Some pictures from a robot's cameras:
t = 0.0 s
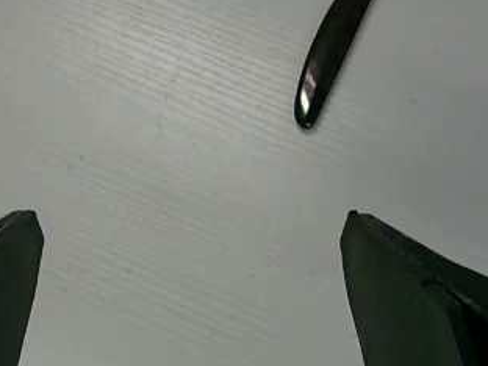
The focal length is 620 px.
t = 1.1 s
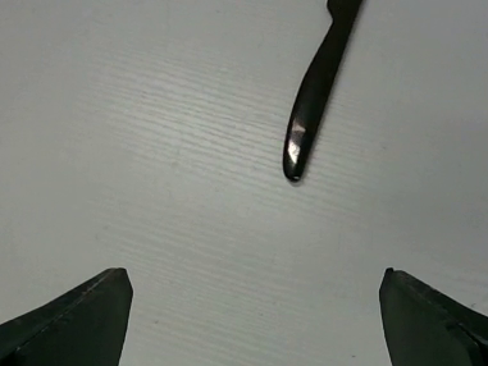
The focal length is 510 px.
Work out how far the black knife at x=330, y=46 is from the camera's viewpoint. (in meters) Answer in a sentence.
Measured from the camera, the black knife at x=330, y=46 is 0.279 m away.
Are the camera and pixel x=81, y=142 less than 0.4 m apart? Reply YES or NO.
YES
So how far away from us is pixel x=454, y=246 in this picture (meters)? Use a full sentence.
The distance from the camera to pixel x=454, y=246 comes out to 0.247 m.
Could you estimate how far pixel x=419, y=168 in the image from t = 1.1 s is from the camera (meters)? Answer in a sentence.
Seen from the camera, pixel x=419, y=168 in the image from t = 1.1 s lies at a depth of 0.258 m.
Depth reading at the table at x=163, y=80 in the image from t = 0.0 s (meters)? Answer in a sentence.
The table at x=163, y=80 in the image from t = 0.0 s sits 0.303 m from the camera.
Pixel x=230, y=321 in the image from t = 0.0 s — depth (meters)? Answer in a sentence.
Looking through the camera, pixel x=230, y=321 in the image from t = 0.0 s is about 0.282 m away.
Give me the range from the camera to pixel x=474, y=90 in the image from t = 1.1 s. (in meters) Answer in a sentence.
The camera is separated from pixel x=474, y=90 in the image from t = 1.1 s by 0.261 m.
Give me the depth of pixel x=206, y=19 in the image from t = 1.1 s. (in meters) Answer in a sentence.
The camera depth at pixel x=206, y=19 in the image from t = 1.1 s is 0.303 m.
